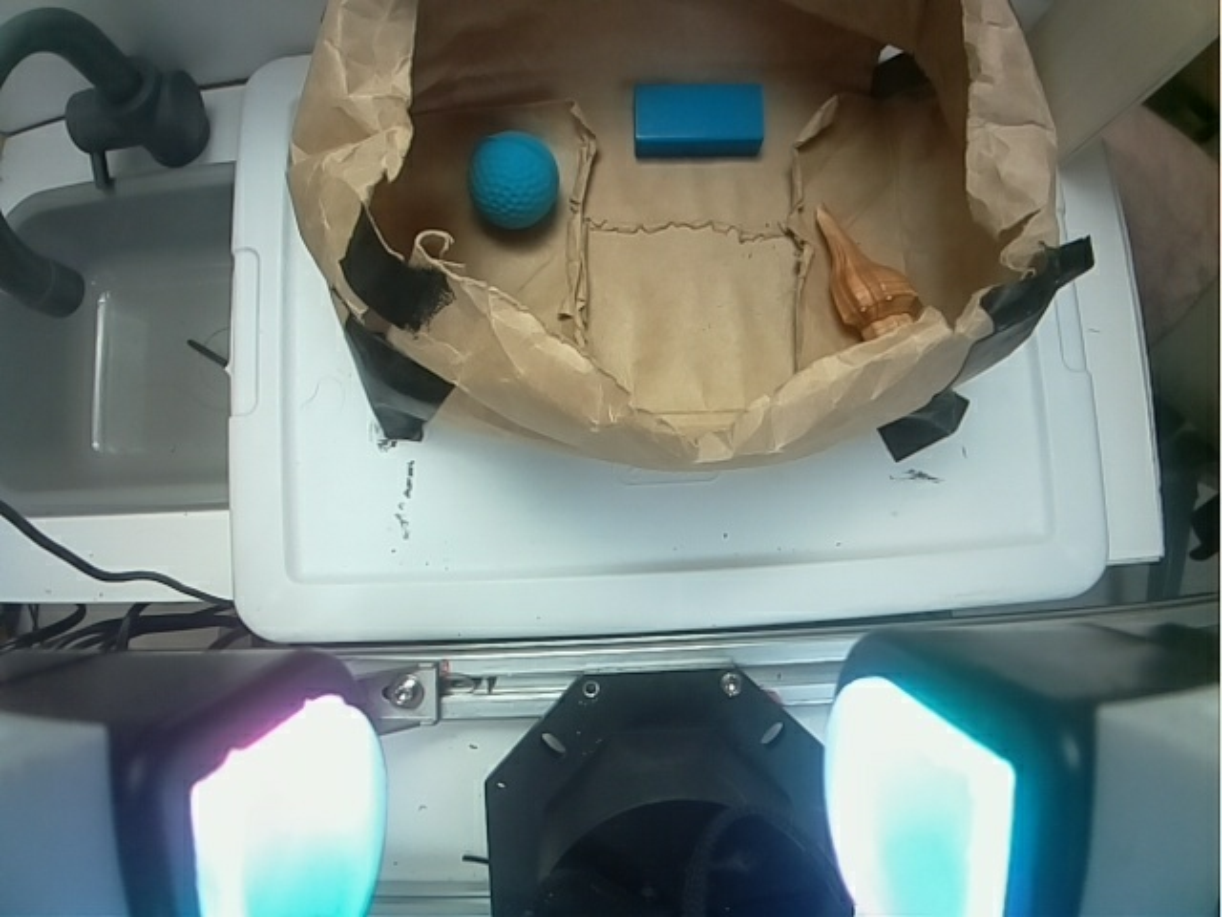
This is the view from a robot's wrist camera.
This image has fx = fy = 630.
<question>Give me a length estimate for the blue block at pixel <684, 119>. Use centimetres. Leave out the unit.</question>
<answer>6.2</answer>
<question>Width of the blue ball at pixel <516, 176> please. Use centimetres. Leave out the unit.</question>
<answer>4.2</answer>
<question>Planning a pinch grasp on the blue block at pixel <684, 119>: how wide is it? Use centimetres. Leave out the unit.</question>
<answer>3.5</answer>
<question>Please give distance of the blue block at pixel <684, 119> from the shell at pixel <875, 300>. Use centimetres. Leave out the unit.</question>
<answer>12.6</answer>
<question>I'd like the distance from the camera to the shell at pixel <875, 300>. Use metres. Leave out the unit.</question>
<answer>0.270</answer>
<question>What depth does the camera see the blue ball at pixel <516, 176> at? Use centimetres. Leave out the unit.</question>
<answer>28.8</answer>
